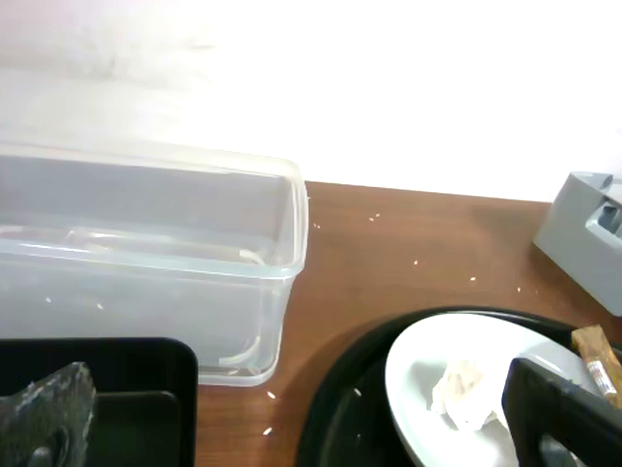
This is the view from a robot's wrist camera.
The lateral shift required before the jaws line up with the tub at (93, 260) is 12 cm to the left.
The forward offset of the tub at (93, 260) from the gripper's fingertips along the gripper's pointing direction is 13 cm.
